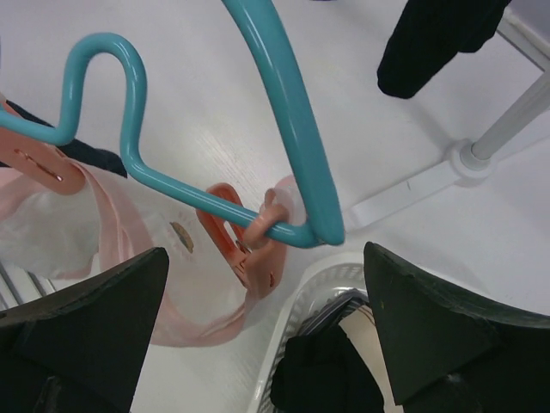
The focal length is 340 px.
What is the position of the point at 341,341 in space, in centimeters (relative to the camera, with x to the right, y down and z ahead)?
(6.0, 12.2, 31.2)

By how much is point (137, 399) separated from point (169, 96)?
396mm

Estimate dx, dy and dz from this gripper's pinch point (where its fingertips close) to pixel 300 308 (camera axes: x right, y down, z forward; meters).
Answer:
(0.032, 0.095, 0.242)

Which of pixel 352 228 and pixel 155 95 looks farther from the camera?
pixel 155 95

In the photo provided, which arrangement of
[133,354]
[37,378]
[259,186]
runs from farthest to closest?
[259,186] > [133,354] > [37,378]

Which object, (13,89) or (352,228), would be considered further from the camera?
(13,89)

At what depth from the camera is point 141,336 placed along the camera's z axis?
119mm

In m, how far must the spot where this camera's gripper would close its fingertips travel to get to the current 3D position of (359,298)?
0.273

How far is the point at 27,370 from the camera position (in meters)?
0.066

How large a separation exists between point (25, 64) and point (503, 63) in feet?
2.293

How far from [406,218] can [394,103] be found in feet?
0.532

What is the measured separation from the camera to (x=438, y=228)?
428 mm

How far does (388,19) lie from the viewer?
0.497 metres

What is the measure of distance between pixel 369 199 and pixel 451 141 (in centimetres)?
14.6

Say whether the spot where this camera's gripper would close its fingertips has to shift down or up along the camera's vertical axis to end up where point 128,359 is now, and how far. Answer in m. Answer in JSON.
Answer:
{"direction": "down", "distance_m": 0.029}

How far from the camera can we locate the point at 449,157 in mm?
431

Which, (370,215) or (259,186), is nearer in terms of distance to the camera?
(370,215)

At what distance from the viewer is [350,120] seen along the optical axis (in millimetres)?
465

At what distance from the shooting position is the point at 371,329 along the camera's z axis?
1.009 ft

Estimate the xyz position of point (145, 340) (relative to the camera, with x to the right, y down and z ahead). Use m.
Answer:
(-0.048, 0.048, 0.122)

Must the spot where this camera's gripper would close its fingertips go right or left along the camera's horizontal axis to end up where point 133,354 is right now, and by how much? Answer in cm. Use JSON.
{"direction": "left", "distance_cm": 4.3}

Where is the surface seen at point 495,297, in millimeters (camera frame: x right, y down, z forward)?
(265, 107, 407)

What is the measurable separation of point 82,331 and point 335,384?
0.831 feet

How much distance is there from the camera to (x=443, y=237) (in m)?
0.425

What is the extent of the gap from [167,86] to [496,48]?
1.558ft

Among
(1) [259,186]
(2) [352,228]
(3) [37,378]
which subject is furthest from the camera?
(1) [259,186]

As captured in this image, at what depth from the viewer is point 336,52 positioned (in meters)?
0.488
